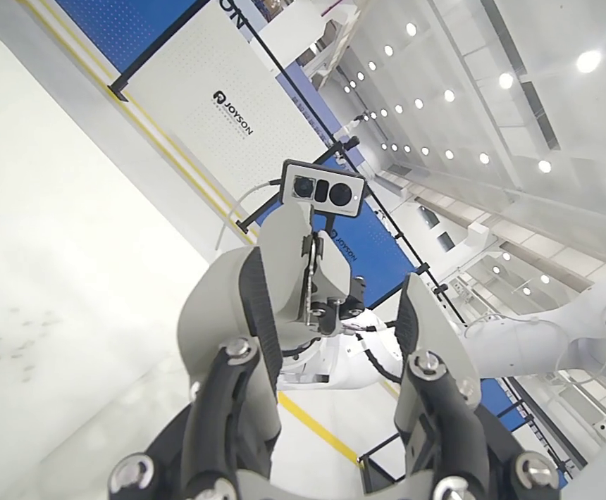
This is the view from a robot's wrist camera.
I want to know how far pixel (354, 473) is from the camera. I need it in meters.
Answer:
It's roughly 2.001 m from the lens.
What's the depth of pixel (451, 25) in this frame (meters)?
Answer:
Roughly 6.883 m.
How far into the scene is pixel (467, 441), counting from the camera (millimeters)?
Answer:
Somewhere near 67 mm.
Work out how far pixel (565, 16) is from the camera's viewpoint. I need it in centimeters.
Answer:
Roughly 494.0 cm.
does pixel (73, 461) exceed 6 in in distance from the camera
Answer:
yep
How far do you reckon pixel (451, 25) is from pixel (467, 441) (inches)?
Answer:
Best guess: 346.0 in.
